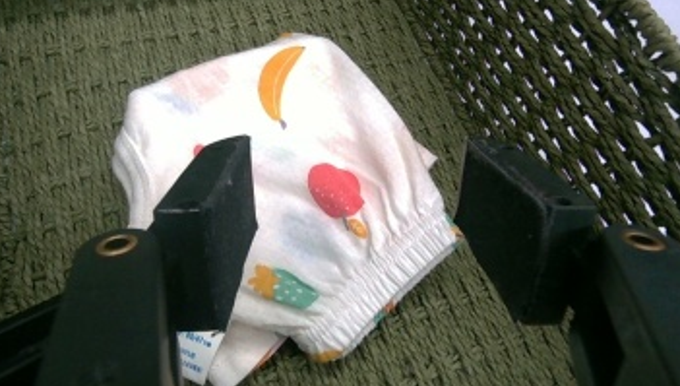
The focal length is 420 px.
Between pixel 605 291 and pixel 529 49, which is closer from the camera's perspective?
pixel 605 291

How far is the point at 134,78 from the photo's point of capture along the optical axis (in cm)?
22.9

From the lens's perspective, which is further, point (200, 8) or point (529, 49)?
point (200, 8)

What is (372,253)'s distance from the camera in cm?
18.9

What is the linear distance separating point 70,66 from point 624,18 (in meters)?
0.261

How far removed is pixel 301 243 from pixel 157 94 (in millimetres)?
92

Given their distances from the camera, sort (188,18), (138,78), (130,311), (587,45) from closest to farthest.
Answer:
(130,311) → (587,45) → (138,78) → (188,18)

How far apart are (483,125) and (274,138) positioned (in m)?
0.122

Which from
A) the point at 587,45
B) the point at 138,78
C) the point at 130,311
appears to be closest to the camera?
the point at 130,311

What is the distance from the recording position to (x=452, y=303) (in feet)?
0.687

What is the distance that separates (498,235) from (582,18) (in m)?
0.126

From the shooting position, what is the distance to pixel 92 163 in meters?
0.207

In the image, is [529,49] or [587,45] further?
[529,49]

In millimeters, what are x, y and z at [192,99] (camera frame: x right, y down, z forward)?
(-68, -43, 193)

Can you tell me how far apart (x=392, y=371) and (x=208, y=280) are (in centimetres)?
13.8

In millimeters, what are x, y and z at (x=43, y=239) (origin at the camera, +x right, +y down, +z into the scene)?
(-135, 21, 189)

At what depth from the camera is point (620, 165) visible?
17.1cm

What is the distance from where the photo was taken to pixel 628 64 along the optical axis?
6.21 inches

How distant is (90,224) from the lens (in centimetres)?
19.4

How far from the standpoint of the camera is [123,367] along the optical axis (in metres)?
0.052

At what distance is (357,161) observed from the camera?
209 mm

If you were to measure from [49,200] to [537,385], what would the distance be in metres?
0.248

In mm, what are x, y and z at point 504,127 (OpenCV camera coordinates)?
(89, -36, 228)
